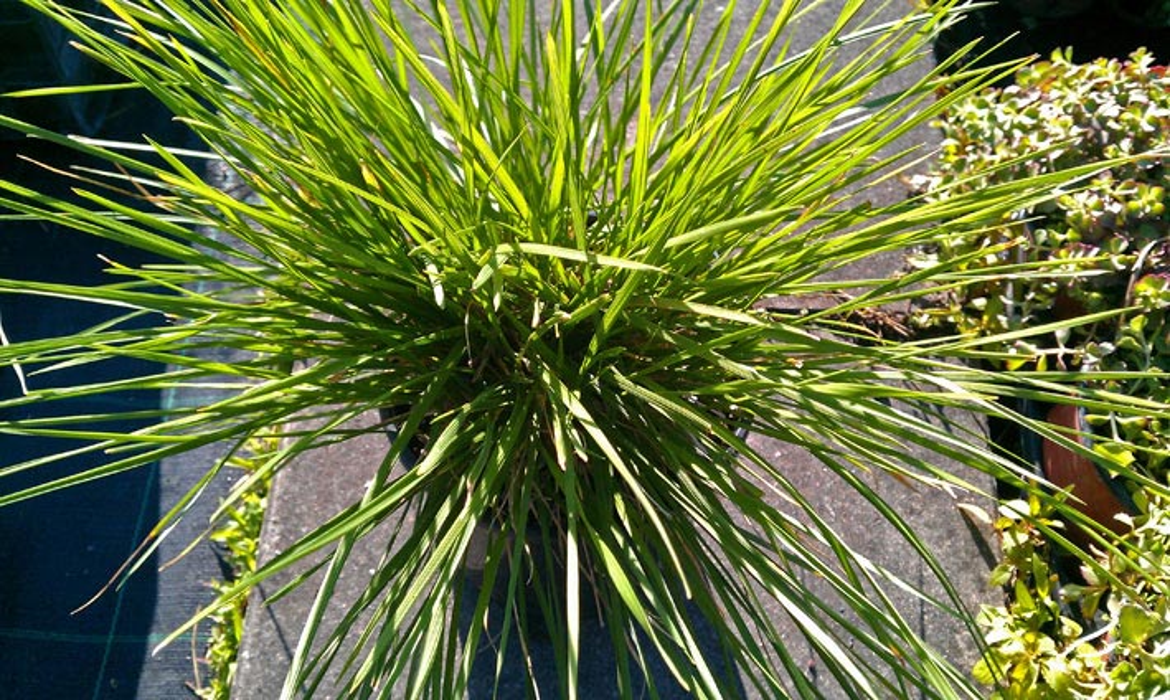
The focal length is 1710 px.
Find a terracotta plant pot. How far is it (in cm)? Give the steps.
Position in the image: (1081, 477)
Edge pixels: (1050, 410), (1118, 534)
Size in the image = sqrt((1118 - 1050)^2 + (534 - 410)^2) = 141 px
Actual size ≈ 8.5 cm
Distance from the camera = focal length * actual size / size in the image = 1710 * 8.5 / 141 = 103.1 cm
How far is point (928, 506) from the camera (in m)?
1.053
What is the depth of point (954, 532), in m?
1.044
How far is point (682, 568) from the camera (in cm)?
83.7
